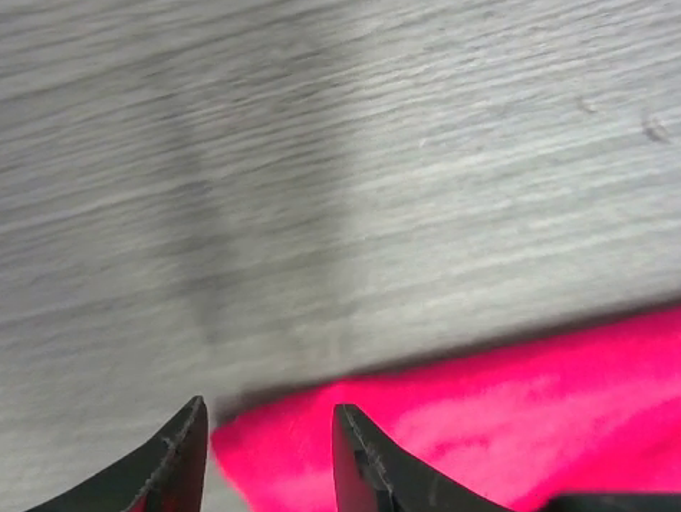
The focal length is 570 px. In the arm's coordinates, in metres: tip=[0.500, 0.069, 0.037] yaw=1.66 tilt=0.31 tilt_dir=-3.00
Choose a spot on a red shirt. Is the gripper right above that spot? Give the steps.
Red shirt: at (515, 406)
Spot straight below the gripper: (274, 366)
Error right in the picture ≈ 0.069 m
Error up in the picture ≈ -0.007 m
Picture right, in the arm's axes = (cos(yaw), sin(yaw)) = (cos(1.66), sin(1.66)) = (-0.089, 0.996)
Picture up, in the arm's axes = (-sin(yaw), cos(yaw)) = (-0.996, -0.089)
Move = error right · picture right + error up · picture up = 0.069 · (-0.089, 0.996) + (-0.007) · (-0.996, -0.089) = (0.001, 0.069) m
Goal = tip + move = (0.500, 0.069) + (0.001, 0.069) = (0.501, 0.138) m
Length of the move = √(0.001² + 0.069²) = 0.069 m
Lined up (within 0.02 m)? 0.069 ≥ 0.02, so no
